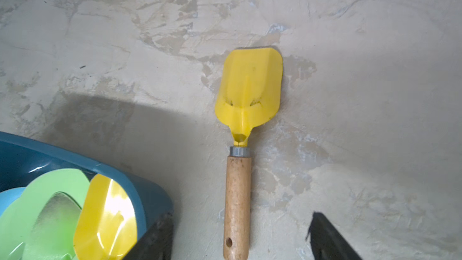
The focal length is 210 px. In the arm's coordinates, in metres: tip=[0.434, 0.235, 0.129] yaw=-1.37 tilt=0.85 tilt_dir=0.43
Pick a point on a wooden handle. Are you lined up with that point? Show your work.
Wooden handle: at (237, 163)
Where the gripper would land if lowered straight down: (272, 211)
Offset right in the picture ≈ -0.024 m
Offset up in the picture ≈ 0.037 m
Picture right, in the arm's axes = (cos(yaw), sin(yaw)) = (cos(-1.37), sin(-1.37)) = (0.199, -0.980)
Picture up, in the arm's axes = (-sin(yaw), cos(yaw)) = (0.980, 0.199)
Move = offset right · picture right + offset up · picture up = -0.024 · (0.199, -0.980) + 0.037 · (0.980, 0.199) = (0.031, 0.031) m
New position = tip + move = (0.434, 0.235) + (0.031, 0.031) = (0.465, 0.266) m
Distance to move = √(0.031² + 0.031²) = 0.044 m
Lined up (within 0.02 m)? 0.044 ≥ 0.02, so no
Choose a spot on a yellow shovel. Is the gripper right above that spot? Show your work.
Yellow shovel: at (250, 85)
Where the gripper would land if lowered straight down: (272, 211)
Offset right in the picture ≈ -0.013 m
Offset up in the picture ≈ 0.105 m
Picture right, in the arm's axes = (cos(yaw), sin(yaw)) = (cos(-1.37), sin(-1.37)) = (0.199, -0.980)
Picture up, in the arm's axes = (-sin(yaw), cos(yaw)) = (0.980, 0.199)
Move = offset right · picture right + offset up · picture up = -0.013 · (0.199, -0.980) + 0.105 · (0.980, 0.199) = (0.100, 0.034) m
New position = tip + move = (0.434, 0.235) + (0.100, 0.034) = (0.534, 0.269) m
Distance to move = √(0.100² + 0.034²) = 0.106 m
Lined up (within 0.02 m)? 0.106 ≥ 0.02, so no
